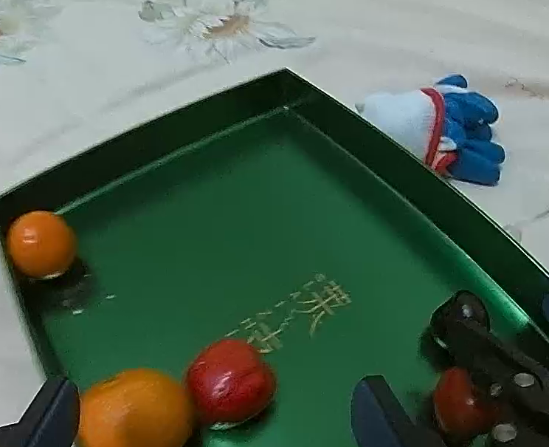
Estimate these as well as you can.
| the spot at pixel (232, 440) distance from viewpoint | 17.4 centimeters |
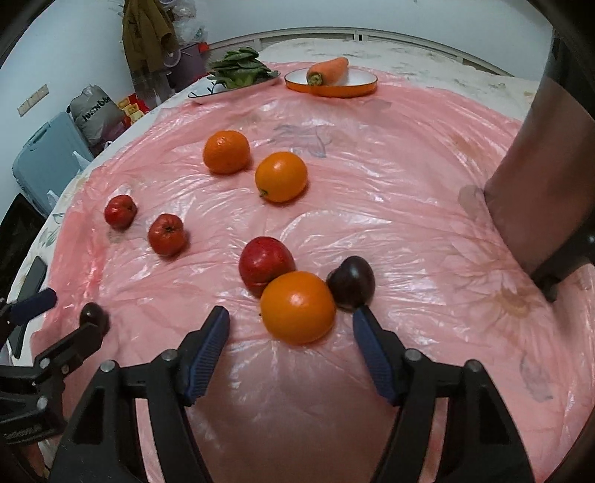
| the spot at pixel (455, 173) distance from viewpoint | 17.4 centimeters |
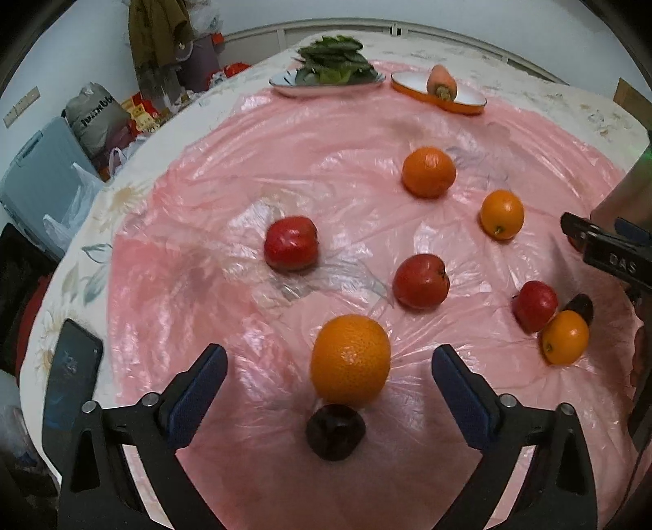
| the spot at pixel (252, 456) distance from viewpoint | 9.7 centimeters |
